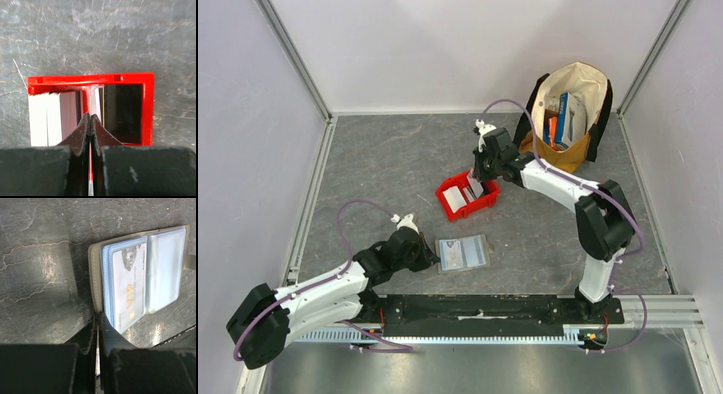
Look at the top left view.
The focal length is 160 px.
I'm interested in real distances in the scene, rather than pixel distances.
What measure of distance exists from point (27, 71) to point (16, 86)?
0.123 feet

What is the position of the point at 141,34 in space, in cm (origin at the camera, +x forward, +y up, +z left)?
(22.5, 8.8, -6.1)

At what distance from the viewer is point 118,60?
0.775ft

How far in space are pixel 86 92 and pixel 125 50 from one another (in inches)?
3.35

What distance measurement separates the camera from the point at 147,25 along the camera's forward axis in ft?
0.728

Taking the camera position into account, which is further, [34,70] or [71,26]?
[34,70]

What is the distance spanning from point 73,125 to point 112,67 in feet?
0.340

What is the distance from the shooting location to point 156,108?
0.230 m

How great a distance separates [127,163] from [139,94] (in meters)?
0.201

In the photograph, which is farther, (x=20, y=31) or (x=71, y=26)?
(x=20, y=31)

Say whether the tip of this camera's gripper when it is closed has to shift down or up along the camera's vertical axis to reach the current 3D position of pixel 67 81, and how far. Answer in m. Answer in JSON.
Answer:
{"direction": "up", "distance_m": 0.037}

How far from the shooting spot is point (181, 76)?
218mm

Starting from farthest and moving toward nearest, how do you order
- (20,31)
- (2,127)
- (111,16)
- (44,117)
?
(2,127)
(20,31)
(111,16)
(44,117)

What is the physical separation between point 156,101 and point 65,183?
0.704ft

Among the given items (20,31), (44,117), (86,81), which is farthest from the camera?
(20,31)

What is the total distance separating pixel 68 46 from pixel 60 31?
1.09 inches

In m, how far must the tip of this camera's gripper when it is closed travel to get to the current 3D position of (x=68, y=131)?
0.080

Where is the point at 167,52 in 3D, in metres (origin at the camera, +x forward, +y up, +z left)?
(0.219, 0.062, -0.094)

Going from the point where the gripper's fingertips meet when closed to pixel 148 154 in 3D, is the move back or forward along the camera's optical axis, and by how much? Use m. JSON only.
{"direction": "back", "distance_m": 0.116}

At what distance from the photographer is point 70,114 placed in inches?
8.75

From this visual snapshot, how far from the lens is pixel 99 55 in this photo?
0.796 ft

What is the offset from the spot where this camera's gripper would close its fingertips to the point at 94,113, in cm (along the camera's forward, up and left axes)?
(10.0, -0.6, -0.1)

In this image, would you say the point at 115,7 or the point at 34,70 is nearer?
the point at 115,7

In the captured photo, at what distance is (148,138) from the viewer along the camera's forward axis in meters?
0.170

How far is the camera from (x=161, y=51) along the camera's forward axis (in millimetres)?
221

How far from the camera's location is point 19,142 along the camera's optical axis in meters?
0.297

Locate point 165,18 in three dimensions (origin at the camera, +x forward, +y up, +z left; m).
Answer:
(0.216, 0.107, -0.090)
